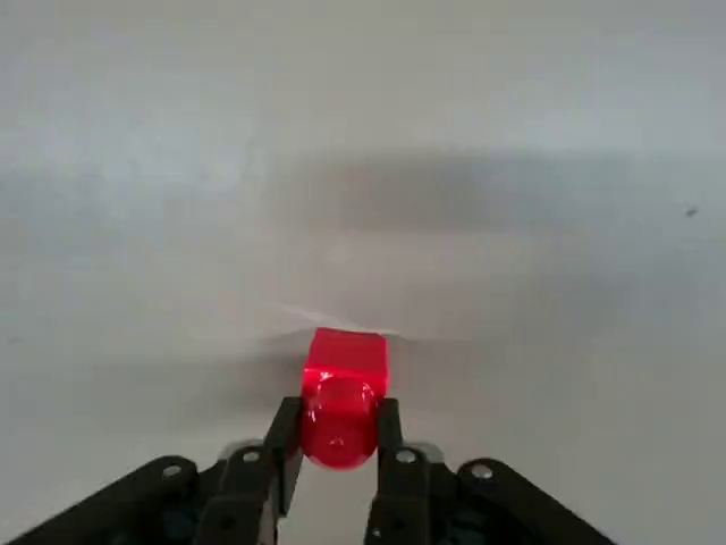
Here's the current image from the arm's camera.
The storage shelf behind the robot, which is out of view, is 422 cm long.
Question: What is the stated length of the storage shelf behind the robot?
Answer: It is 422 cm.

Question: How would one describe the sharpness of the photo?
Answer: The photo is somewhat soft and lacks fine detail.

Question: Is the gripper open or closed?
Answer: The gripper is closed on a red object.

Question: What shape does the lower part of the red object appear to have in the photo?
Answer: The lower part of the red object appears rounded.

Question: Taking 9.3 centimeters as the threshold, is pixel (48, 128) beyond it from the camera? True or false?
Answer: True.

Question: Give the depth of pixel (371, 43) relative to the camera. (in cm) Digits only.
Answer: 16.6

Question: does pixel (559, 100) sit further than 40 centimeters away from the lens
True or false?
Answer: False.

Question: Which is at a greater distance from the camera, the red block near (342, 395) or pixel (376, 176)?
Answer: pixel (376, 176)

